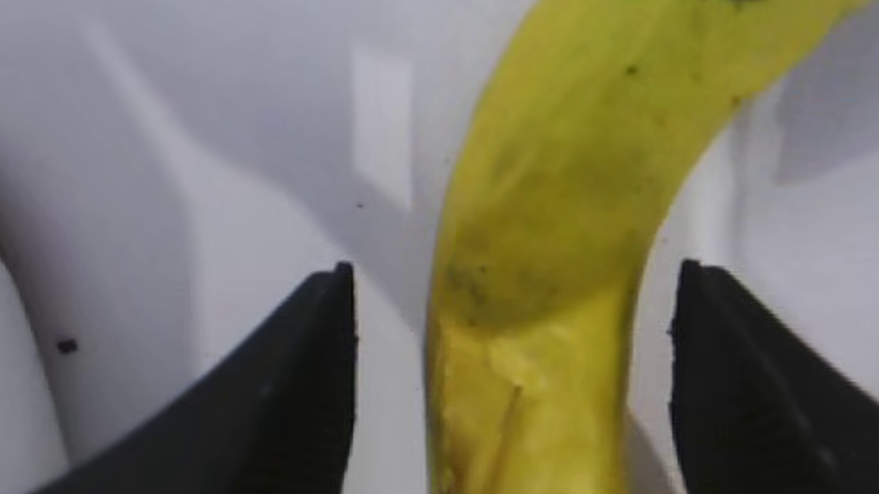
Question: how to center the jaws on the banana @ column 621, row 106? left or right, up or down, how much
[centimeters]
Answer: 1.4 to the right; 3.3 up

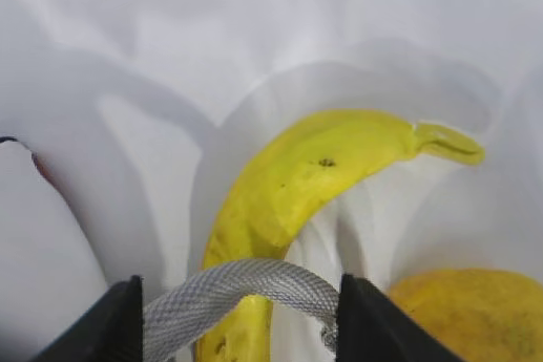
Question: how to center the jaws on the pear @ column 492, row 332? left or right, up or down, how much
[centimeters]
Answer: 8.1 to the right; 3.1 down

